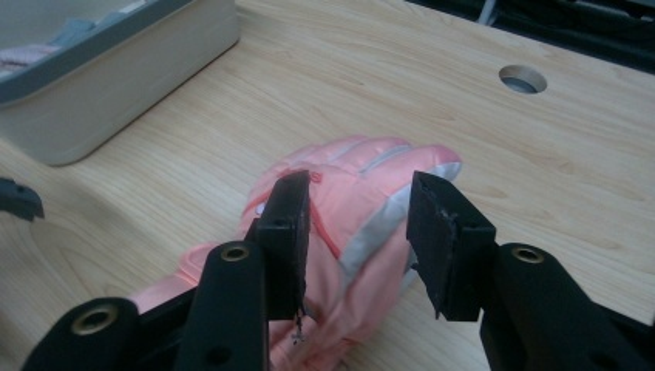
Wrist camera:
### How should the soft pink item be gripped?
Pinch the fabric gently but firmly.

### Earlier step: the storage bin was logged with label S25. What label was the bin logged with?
S25

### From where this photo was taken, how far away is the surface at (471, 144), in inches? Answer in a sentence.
The z-distance from the camera to the surface at (471, 144) is 12.0in.

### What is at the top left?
It is a light-coloured plastic bin with a grey rim and some fabric inside.

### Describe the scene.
A pink padded glove with pale grey panels lies on a light wood-grain table, between the two black jaws of a gripper. A light-coloured bin with a grey rim and some fabric inside sits at the upper left. There is a round hole in the table at the upper right.

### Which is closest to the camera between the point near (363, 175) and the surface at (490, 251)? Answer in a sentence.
Out of the point near (363, 175) and the surface at (490, 251), closest to the camera is the surface at (490, 251).

